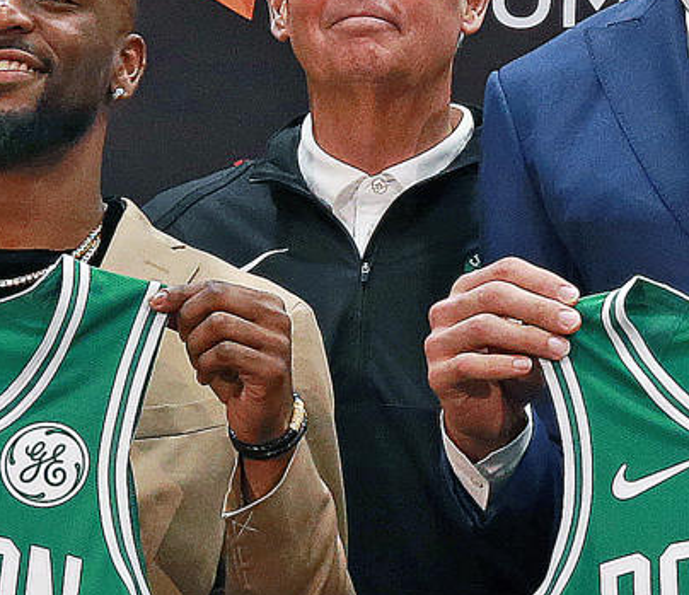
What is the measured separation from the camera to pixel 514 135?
240 cm

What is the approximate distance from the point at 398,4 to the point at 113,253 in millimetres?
535

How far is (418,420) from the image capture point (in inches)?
101

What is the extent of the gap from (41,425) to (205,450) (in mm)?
362

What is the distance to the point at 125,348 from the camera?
2.05m

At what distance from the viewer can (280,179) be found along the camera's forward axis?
8.84ft

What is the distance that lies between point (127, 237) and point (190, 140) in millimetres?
480

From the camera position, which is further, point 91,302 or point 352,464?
point 352,464

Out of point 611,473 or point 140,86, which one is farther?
point 140,86

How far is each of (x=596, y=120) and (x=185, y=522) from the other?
68cm

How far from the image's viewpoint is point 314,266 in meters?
2.67

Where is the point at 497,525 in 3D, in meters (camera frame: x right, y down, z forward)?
(0.17, 0.25, 2.16)

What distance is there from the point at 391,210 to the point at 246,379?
0.65 metres

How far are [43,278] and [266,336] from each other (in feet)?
0.81

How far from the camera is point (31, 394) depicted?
2047 mm

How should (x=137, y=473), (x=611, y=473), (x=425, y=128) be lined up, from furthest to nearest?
1. (x=425, y=128)
2. (x=137, y=473)
3. (x=611, y=473)

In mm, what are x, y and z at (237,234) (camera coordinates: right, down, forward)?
(-148, -88, 2735)

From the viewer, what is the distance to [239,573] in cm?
219

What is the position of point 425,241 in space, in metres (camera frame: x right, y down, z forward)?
(0.11, -0.08, 2.67)

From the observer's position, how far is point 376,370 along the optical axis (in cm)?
260

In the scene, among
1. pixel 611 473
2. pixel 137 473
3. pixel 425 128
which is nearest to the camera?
pixel 611 473

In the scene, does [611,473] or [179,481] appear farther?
[179,481]

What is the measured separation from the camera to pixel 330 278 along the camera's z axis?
265 centimetres
